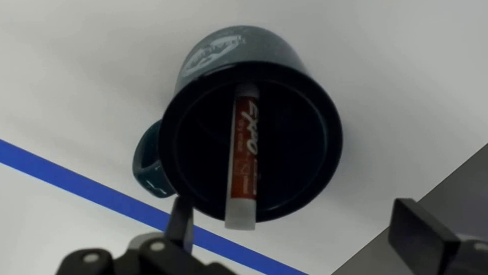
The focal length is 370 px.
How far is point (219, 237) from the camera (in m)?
0.372
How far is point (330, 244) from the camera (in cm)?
37.6
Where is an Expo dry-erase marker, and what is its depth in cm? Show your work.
Location: (242, 152)
Edge pixels: (229, 157), (256, 158)
Apparent span = √((256 - 229)² + (158 - 157)²) = 27 px
True span ≈ 1.6 cm
Distance = focal length · true span / apparent span = 370 · 1.6 / 27 = 21.9 cm
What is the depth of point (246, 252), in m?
0.386
